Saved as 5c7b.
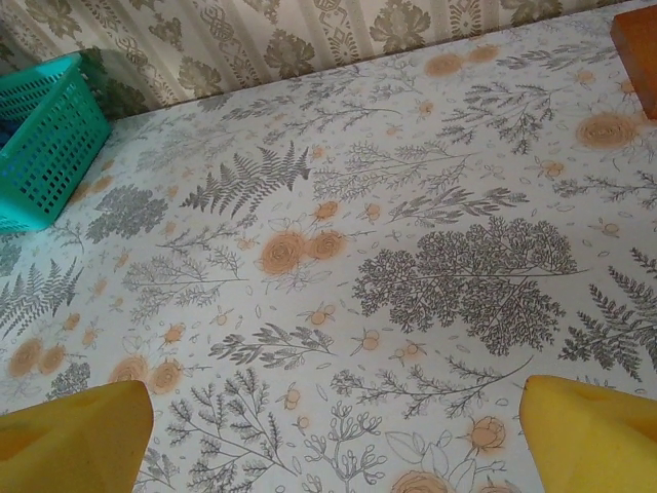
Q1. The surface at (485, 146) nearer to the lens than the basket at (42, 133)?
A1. Yes.

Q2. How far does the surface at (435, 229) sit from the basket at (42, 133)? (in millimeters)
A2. 489 millimeters.

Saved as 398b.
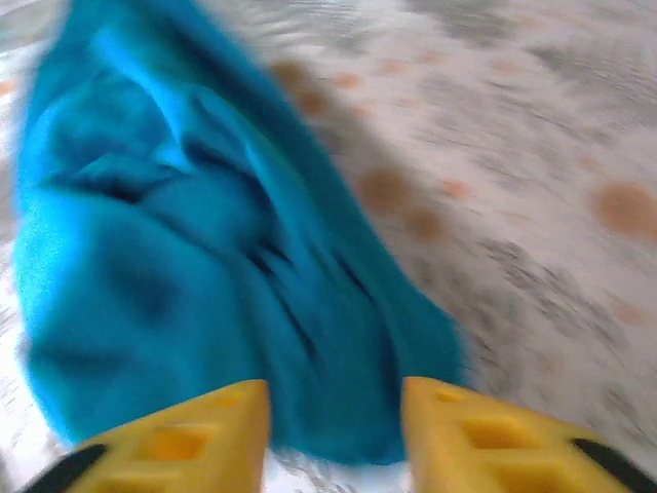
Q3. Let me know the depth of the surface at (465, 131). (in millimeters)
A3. 319 millimeters.

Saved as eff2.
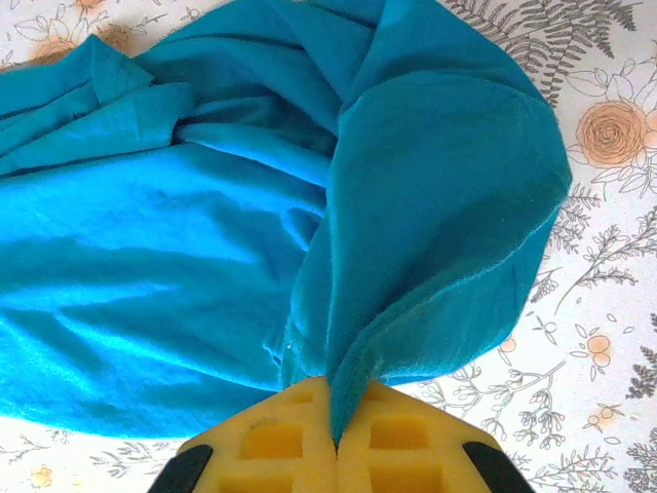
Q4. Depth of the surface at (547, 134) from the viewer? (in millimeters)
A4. 226 millimeters.

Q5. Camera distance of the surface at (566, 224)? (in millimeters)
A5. 245 millimeters.

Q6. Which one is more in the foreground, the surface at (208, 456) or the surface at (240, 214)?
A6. The surface at (208, 456).

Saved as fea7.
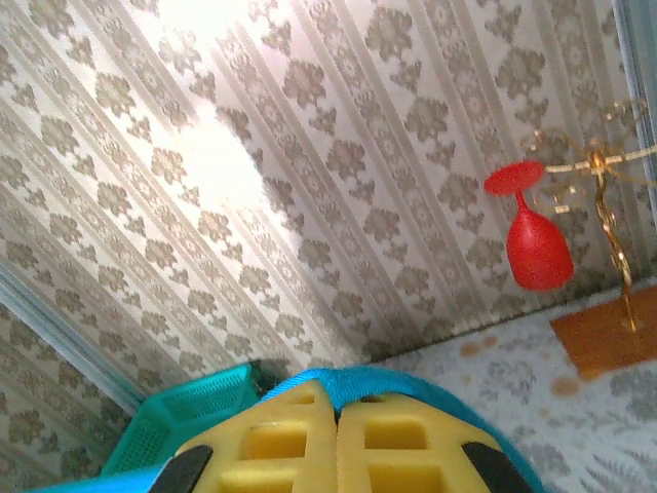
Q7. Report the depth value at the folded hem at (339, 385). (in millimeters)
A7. 83 millimeters.

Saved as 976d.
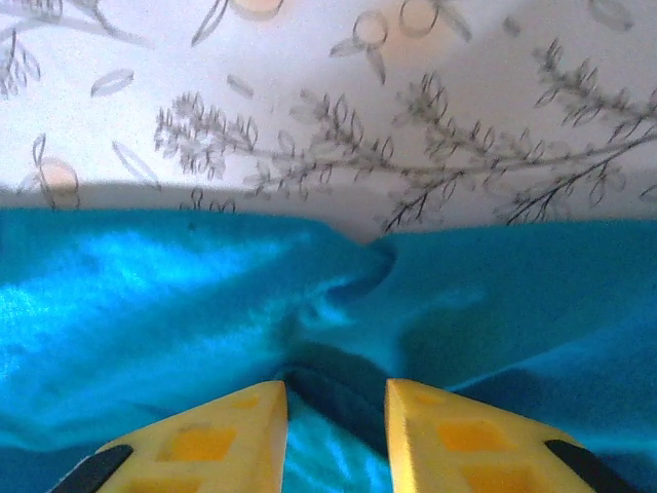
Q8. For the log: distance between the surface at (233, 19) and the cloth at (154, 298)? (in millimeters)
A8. 68 millimeters.

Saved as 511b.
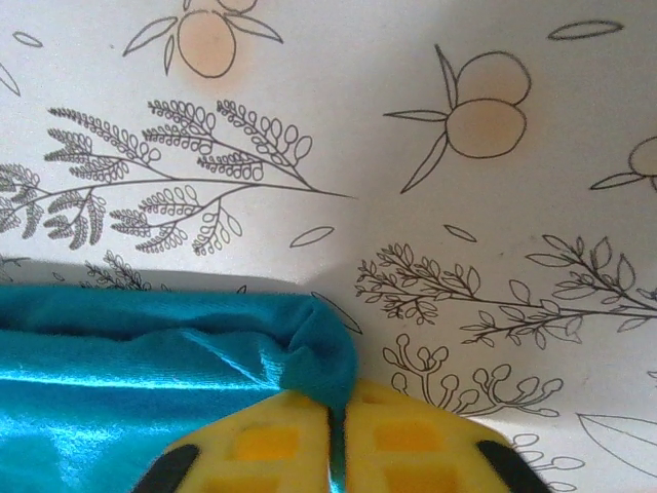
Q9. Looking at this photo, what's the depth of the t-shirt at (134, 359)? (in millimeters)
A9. 98 millimeters.

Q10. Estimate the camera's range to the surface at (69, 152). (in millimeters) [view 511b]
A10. 92 millimeters.

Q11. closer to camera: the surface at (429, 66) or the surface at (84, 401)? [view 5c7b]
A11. The surface at (84, 401).

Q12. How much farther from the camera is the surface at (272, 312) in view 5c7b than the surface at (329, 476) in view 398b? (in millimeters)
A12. 97 millimeters.

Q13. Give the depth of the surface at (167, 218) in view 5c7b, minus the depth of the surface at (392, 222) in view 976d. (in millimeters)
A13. 353 millimeters.

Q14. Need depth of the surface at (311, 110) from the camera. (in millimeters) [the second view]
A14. 340 millimeters.

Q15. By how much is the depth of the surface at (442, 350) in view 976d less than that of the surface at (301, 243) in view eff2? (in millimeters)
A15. 153 millimeters.

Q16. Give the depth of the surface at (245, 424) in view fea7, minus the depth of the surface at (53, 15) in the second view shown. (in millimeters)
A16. -348 millimeters.

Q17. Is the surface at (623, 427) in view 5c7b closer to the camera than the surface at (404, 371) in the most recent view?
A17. Yes.

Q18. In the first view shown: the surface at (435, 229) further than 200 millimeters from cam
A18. Yes.

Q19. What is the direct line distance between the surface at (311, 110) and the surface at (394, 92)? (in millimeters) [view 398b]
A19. 72 millimeters.

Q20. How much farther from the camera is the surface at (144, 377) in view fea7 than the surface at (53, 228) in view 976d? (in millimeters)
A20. 906 millimeters.

